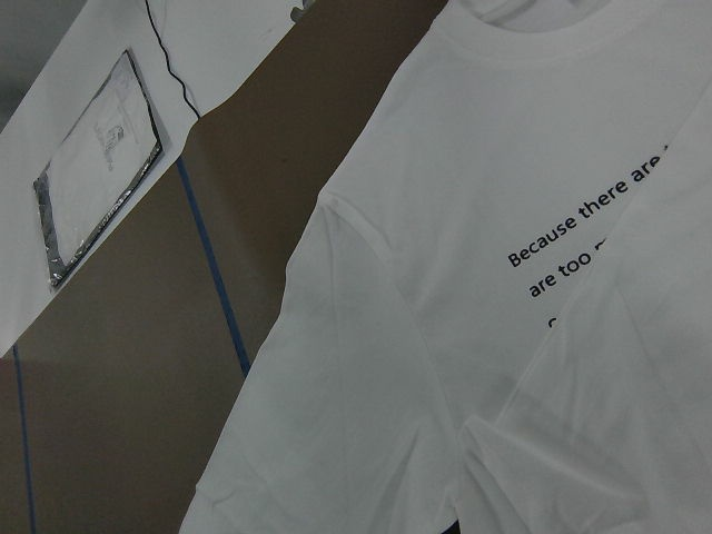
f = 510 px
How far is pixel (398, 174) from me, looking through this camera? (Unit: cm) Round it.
39cm, roughly.
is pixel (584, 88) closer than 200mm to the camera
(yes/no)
no
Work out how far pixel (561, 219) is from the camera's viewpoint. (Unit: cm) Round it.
Maybe 31cm.
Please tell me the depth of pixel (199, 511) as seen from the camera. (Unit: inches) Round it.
Depth: 18in.
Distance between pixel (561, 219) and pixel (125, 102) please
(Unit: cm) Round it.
80cm
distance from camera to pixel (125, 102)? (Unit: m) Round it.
The depth is 0.87m.
